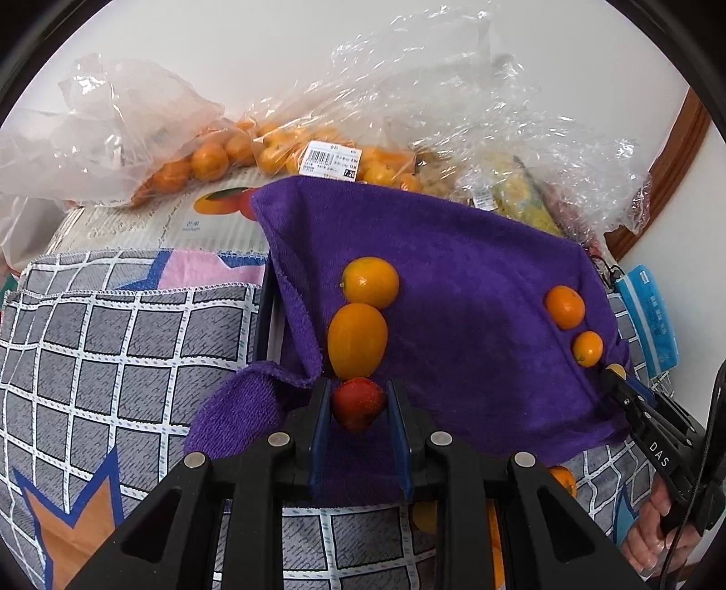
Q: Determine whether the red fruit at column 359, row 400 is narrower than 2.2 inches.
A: yes
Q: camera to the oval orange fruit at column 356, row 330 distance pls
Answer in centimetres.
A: The camera is 13.7 centimetres from the oval orange fruit at column 356, row 330.
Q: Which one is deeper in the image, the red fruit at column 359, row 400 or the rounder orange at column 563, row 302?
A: The rounder orange is further away.
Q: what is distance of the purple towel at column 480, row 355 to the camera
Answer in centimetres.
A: The depth is 17.9 centimetres.
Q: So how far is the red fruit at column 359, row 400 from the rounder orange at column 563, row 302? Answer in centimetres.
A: I get 20.6 centimetres.
